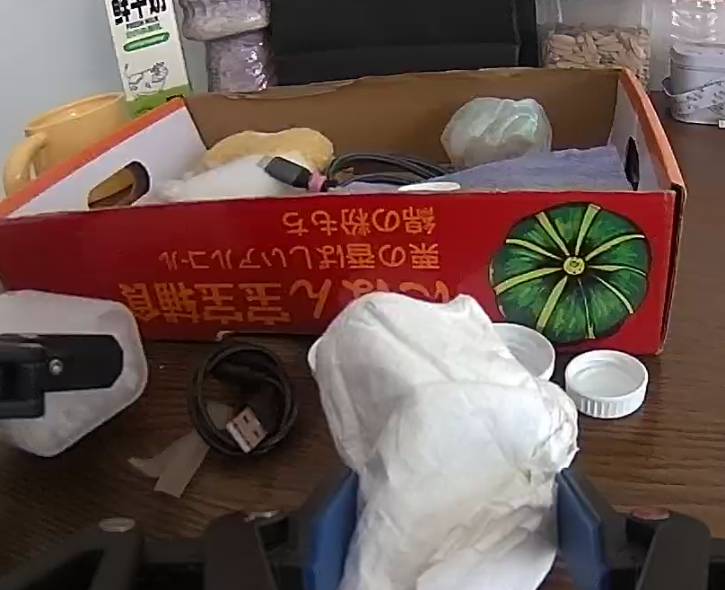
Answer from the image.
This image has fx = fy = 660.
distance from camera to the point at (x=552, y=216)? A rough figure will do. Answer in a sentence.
It's about 22 centimetres away.

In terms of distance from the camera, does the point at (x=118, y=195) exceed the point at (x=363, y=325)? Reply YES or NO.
YES

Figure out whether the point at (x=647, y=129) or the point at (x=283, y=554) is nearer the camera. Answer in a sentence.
Pretty sure it's the point at (x=283, y=554).

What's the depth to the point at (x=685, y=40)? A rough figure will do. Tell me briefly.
Roughly 54 centimetres.

